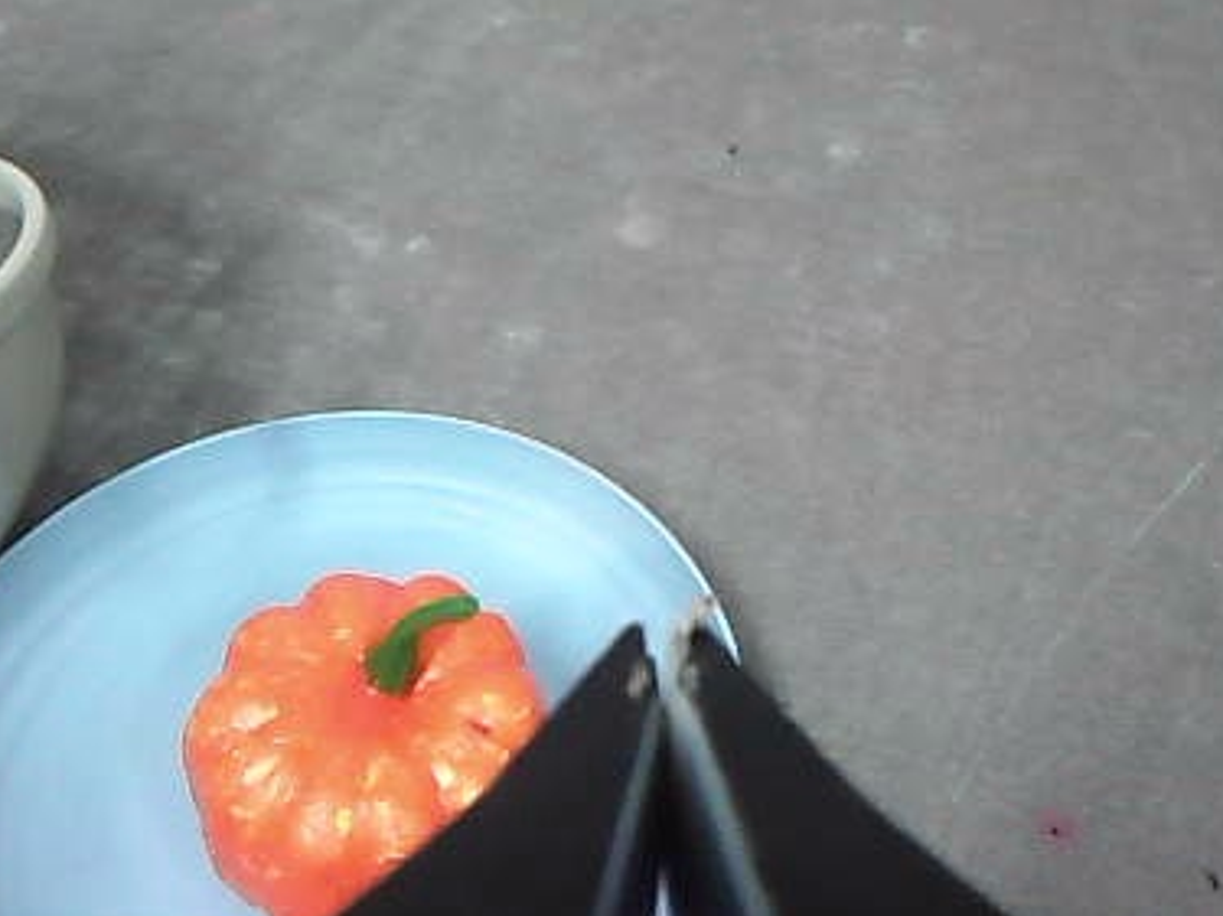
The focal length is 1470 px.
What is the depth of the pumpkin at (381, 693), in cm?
29.5
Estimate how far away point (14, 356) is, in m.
0.348
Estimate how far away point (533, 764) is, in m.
0.099
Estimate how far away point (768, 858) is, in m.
0.087
